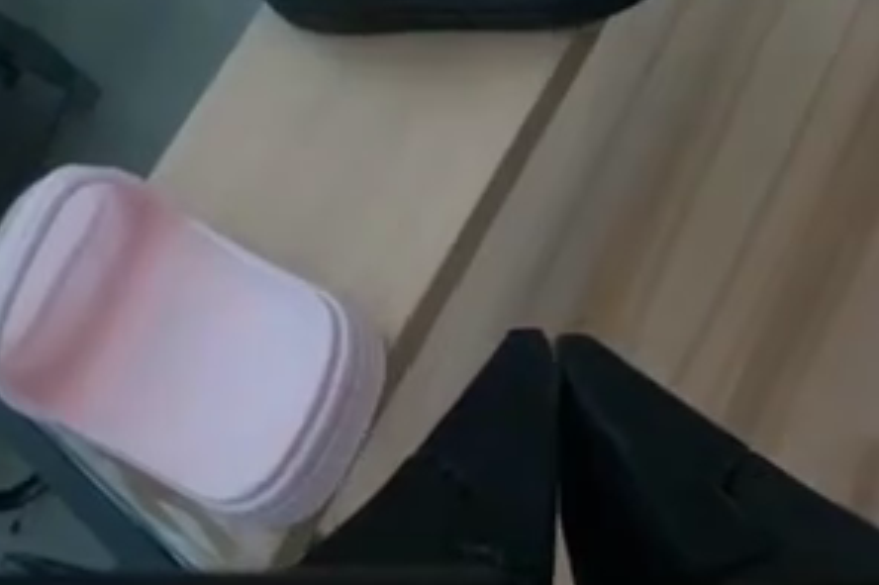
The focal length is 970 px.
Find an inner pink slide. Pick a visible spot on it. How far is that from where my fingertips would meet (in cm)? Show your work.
Where the fingertips would meet: pixel (552, 386), depth ≈ 11.0 cm
Inner pink slide: pixel (149, 340), depth ≈ 36.1 cm
Forward = object depth - fingertip depth = 36.1 - 11.0 = 25.1 cm
Right of the fingertips ≈ -12.8 cm
Down from the fingertips ≈ 2.7 cm
Straight-line distance = √(forward² + right² + down²) = √(25.1² + (-12.8)² + 2.7²) = 28.3 cm
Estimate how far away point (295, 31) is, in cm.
45.6
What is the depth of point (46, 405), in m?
0.356
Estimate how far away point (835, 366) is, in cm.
38.7
